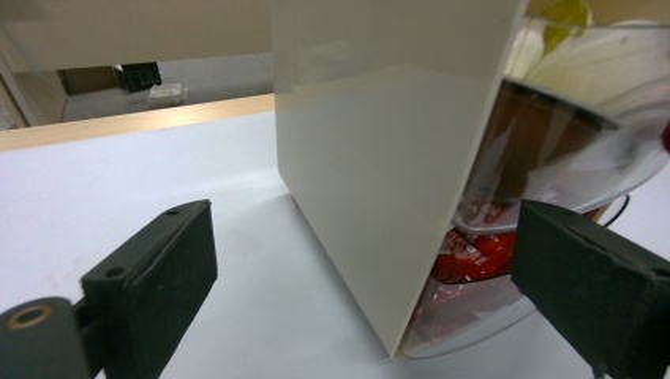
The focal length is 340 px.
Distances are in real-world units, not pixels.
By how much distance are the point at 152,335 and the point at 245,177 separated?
0.228 m

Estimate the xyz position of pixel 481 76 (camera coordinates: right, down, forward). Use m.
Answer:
(0.033, -0.026, 0.078)

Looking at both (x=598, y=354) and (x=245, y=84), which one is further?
(x=245, y=84)

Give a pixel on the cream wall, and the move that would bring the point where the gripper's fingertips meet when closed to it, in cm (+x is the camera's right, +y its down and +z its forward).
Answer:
(372,158), offset (0.5, -1.9, 1.8)

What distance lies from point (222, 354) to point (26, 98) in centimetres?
168.8

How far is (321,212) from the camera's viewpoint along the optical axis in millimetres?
196

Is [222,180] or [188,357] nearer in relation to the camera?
[188,357]

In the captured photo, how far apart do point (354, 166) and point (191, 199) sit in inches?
6.56

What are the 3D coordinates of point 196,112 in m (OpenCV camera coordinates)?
(-0.165, -0.092, 0.407)

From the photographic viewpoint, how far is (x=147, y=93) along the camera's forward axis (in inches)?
74.54

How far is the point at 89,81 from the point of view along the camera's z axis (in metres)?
1.787

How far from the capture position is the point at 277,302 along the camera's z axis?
198 mm

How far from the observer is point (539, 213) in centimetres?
8.2

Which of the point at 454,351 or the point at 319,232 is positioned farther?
the point at 319,232

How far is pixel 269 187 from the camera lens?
279 millimetres

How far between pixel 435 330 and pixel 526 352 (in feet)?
0.245

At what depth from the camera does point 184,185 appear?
0.274 meters

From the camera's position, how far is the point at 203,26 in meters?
1.399

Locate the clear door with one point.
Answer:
(553, 158)
